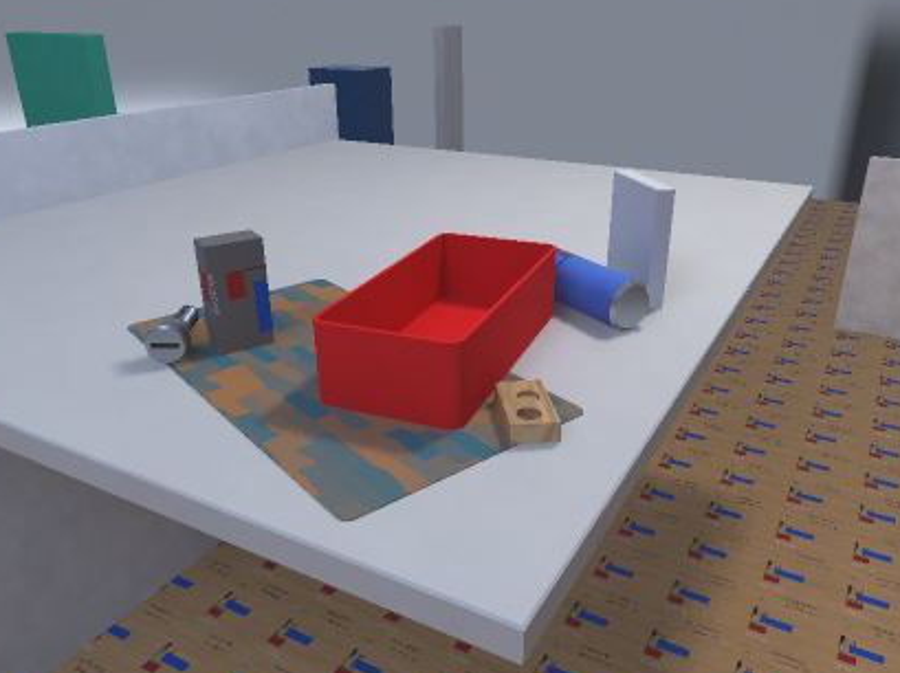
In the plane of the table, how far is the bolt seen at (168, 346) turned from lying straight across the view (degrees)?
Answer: Approximately 89°
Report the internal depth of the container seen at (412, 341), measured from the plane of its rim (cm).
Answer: Approximately 6.9 centimetres
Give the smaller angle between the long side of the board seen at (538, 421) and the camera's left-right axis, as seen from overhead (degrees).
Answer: Approximately 84°
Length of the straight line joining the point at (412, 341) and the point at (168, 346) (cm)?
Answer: Approximately 26.1 centimetres
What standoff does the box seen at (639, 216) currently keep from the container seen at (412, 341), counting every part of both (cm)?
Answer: Approximately 9.9 centimetres
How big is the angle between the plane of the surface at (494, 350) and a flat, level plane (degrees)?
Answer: Approximately 90°
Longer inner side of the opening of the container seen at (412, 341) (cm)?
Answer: Approximately 25.9 centimetres
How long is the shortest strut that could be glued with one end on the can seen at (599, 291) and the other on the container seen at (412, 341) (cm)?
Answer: Approximately 1.0 centimetres
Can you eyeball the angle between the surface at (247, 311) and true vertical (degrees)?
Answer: Approximately 0°
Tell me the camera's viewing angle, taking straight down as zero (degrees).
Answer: Approximately 66°
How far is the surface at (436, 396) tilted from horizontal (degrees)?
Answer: Approximately 90°
